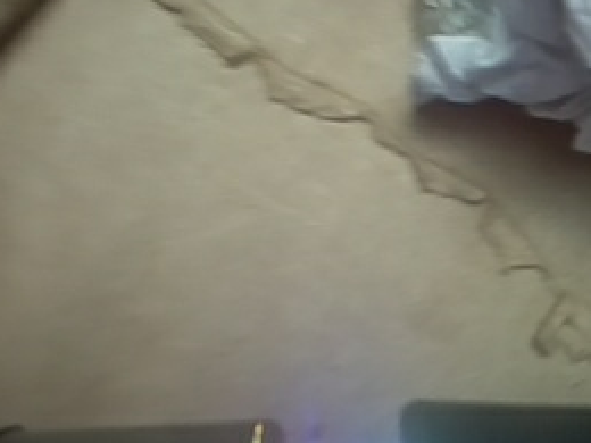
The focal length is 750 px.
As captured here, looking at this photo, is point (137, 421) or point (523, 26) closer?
point (523, 26)

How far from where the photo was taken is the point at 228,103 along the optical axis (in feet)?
0.309

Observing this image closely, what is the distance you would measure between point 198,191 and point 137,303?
1.6 cm

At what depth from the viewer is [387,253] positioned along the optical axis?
9.4cm

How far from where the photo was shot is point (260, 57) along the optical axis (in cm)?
9.3

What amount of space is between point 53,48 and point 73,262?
2.7cm

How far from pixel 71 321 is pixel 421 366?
0.044m

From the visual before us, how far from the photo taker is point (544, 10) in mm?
66

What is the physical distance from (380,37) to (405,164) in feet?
0.054

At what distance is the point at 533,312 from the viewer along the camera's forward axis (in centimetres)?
9.2

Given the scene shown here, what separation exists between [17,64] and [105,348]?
1.47 inches

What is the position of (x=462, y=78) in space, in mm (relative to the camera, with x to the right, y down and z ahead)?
(17, -15, 76)

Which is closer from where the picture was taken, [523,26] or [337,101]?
[523,26]

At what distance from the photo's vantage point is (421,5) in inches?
3.69

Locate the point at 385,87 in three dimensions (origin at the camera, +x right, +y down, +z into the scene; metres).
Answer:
(0.011, -0.017, 0.094)

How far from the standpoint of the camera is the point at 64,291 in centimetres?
9.4

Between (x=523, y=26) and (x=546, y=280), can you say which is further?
(x=546, y=280)

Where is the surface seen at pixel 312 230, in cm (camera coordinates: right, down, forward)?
(0.2, 0.1, 9.4)

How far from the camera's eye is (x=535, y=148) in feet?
0.304

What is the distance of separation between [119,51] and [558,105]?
0.053 metres

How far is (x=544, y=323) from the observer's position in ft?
0.299
